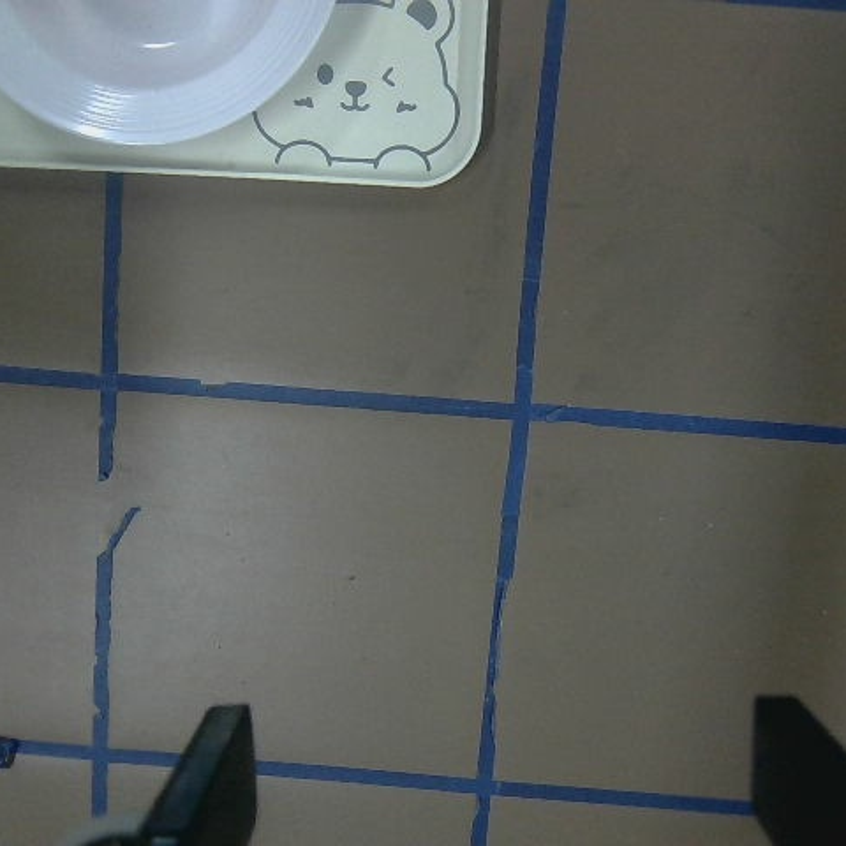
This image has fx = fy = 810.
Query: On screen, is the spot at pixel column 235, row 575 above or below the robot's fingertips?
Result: above
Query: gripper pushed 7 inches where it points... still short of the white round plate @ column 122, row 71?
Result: yes
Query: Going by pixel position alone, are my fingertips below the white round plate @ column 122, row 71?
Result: yes
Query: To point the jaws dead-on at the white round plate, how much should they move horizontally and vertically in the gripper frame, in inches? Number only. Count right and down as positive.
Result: (-7.5, -8.9)
